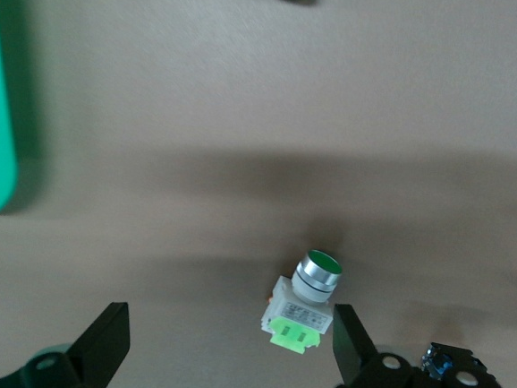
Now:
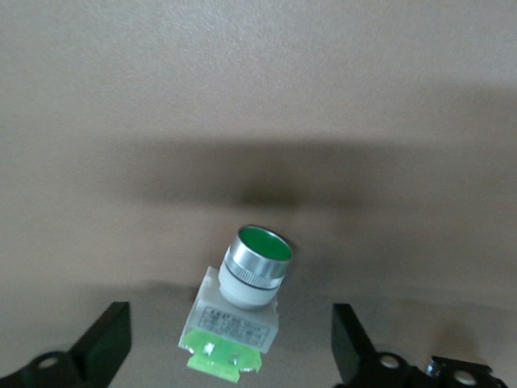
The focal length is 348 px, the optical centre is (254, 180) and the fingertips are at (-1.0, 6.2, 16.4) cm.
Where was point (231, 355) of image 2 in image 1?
[300, 335]
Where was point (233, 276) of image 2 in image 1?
[303, 282]
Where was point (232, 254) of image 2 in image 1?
[303, 267]
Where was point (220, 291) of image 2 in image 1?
[293, 292]
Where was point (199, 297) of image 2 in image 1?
[281, 296]
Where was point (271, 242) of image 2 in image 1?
[327, 260]
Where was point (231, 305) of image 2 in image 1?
[302, 301]
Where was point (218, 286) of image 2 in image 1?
[292, 288]
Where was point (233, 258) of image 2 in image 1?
[304, 270]
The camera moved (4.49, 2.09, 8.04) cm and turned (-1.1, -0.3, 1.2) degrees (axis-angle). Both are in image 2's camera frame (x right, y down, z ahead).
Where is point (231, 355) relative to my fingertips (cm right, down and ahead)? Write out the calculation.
Match in image 1: (300, 335)
Lens distortion: small
Corrected for the turn = (300, 335) rotated by (1.1, 0.3, -1.2) degrees = (305, 326)
Shift in x = 305 - 231 = 74 px
Pixels from centre = 305 - 254 = 51 px
Depth = (focal length * move right - pixels from centre * move ahead) / shift = (348 * 4.49 - 51 * 8.04) / 74 = (1562.52 - 410.04) / 74 = 1152.48 / 74 = 15.6 cm
Right of the camera = (x - centre x) * depth / focal length = (231 - 254) * 15.6 / 348 = -1.0 cm
Down from the camera = (y - centre y) * depth / focal length = (355 - 180) * 15.6 / 348 = 7.8 cm
From the fingertips = (right, down, depth) - fingertips = (-1.0, 7.8, 15.6) - (-1.0, 6.2, 16.4) = (0.0, 1.6, -0.8) cm
Would the fingertips close on that exact spot? maybe
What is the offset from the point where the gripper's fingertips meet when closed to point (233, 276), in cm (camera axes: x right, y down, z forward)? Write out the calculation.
Match in image 1: (303, 282)
Lens distortion: small
Corrected for the turn = (303, 282) rotated by (1.1, 0.3, -1.2) degrees = (307, 274)
Shift in x = 307 - 233 = 74 px
Pixels from centre = 307 - 254 = 53 px
Depth = (focal length * move right - pixels from centre * move ahead) / shift = (348 * 4.49 - 53 * 8.04) / 74 = (1562.52 - 426.12) / 74 = 1136.4 / 74 = 15.4 cm
Right of the camera = (x - centre x) * depth / focal length = (233 - 254) * 15.4 / 348 = -0.9 cm
Down from the camera = (y - centre y) * depth / focal length = (276 - 180) * 15.4 / 348 = 4.2 cm
From the fingertips = (right, down, depth) - fingertips = (-0.9, 4.2, 15.4) - (-1.0, 6.2, 16.4) = (0.1, -2.0, -1.0) cm
Would the fingertips close on that exact spot? no
